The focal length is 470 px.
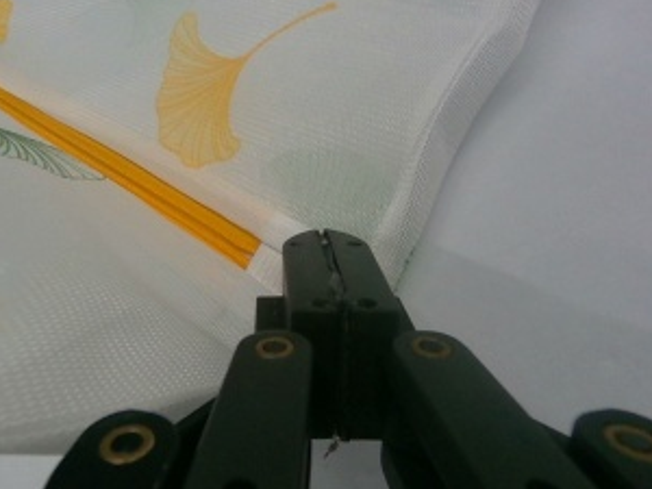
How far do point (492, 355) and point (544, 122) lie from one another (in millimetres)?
53

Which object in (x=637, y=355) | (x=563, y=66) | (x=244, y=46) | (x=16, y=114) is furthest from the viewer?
(x=16, y=114)

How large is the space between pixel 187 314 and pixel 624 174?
0.098m

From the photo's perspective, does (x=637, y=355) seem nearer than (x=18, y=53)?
Yes

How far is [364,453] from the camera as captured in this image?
0.279 ft

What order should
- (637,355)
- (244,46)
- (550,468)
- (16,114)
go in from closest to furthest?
(550,468) < (637,355) < (244,46) < (16,114)

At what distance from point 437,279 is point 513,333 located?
0.018 metres

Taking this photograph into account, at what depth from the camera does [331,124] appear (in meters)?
0.111

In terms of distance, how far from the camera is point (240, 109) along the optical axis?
127 mm

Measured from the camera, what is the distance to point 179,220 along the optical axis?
123 mm

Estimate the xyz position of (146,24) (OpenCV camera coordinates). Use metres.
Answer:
(-0.067, -0.082, 0.169)

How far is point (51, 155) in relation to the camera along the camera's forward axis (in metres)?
0.161

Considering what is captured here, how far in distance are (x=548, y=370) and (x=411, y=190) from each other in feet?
0.142

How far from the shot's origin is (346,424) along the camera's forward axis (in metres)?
0.075

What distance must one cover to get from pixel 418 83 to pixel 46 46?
0.529 ft

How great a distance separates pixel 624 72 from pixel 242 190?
8.9 cm

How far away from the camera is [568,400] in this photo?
0.299 feet

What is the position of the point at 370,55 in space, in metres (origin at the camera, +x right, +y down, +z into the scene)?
(0.010, -0.046, 0.116)

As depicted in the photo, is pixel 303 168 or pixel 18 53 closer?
pixel 303 168

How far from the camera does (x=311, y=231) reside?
9.7cm

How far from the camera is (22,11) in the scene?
195 millimetres

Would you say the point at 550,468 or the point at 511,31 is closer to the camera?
the point at 550,468

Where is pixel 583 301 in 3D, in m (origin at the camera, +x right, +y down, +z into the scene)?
(0.049, 0.011, 0.096)
